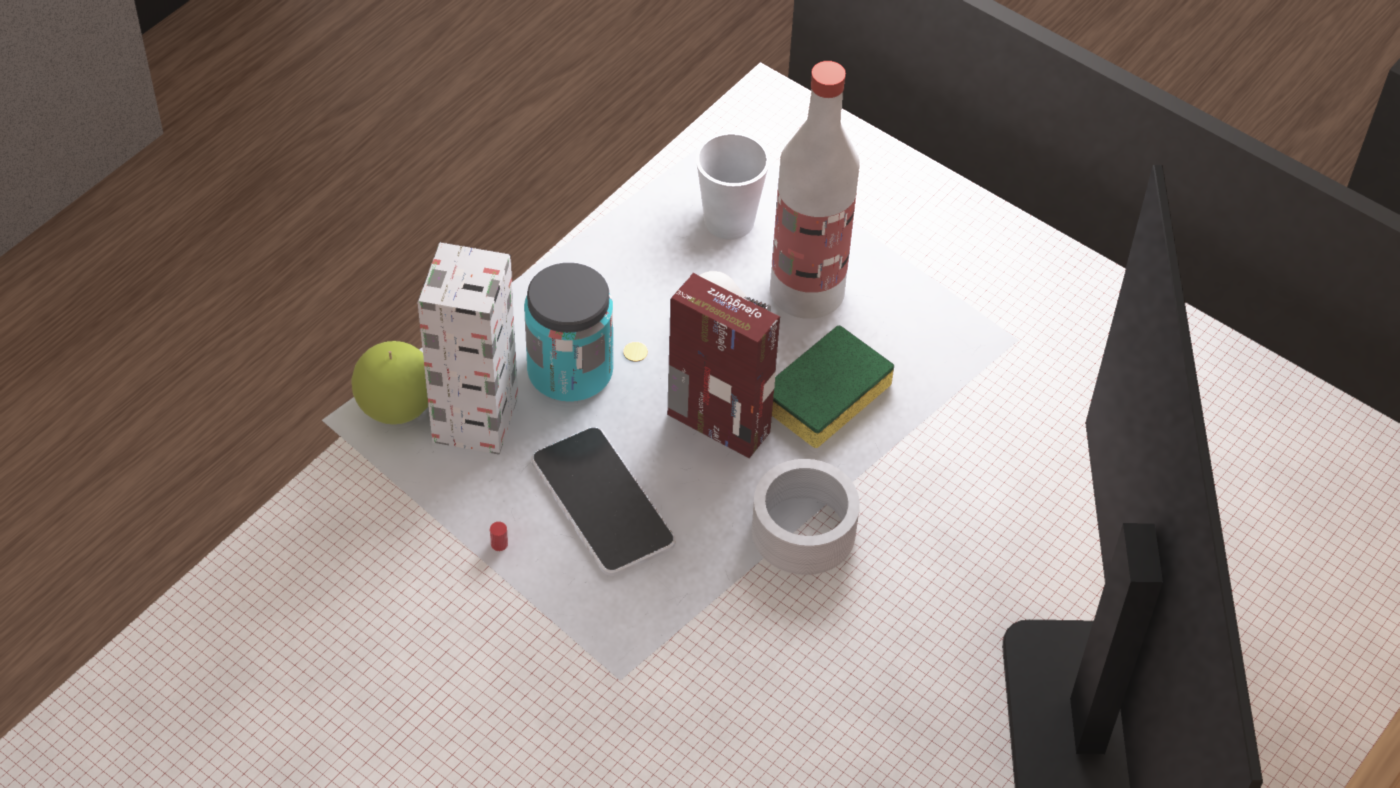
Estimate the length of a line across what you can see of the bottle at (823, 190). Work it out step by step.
Physical size ≈ 7.4 cm
Edge pixels: (778, 185), (856, 194)
Apparent size = sqrt((856 - 778)^2 + (194 - 185)^2) = 79 px
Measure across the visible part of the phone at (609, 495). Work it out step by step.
Physical size ≈ 7.4 cm
Edge pixels: (570, 521), (635, 479)
Apparent size = sqrt((635 - 570)^2 + (521 - 479)^2) = 77 px
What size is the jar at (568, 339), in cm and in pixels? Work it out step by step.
Physical size ≈ 13.5 cm
Edge pixels: (568, 262), (568, 400)
Apparent size = 400 - 262 = 138 px
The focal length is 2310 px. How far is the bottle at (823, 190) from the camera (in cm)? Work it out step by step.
Distance from the camera = focal length * physical size / apparent size = 2310 * 7.4 / 79 = 216.4 cm
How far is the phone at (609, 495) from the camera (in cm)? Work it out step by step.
Distance from the camera = focal length * physical size / apparent size = 2310 * 7.4 / 77 = 222.0 cm
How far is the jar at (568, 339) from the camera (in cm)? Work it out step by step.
Distance from the camera = focal length * physical size / apparent size = 2310 * 13.5 / 138 = 226.0 cm
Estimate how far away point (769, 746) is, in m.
2.004
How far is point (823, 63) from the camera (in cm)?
209.5
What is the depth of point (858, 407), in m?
2.220
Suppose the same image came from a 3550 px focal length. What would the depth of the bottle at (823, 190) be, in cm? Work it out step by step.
Distance from the camera = focal length * physical size / apparent size = 3550 * 7.4 / 79 = 332.5 cm
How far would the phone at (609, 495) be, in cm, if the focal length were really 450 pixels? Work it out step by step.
Distance from the camera = focal length * physical size / apparent size = 450 * 7.4 / 77 = 43.2 cm
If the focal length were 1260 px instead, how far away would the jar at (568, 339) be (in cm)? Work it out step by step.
Distance from the camera = focal length * physical size / apparent size = 1260 * 13.5 / 138 = 123.3 cm
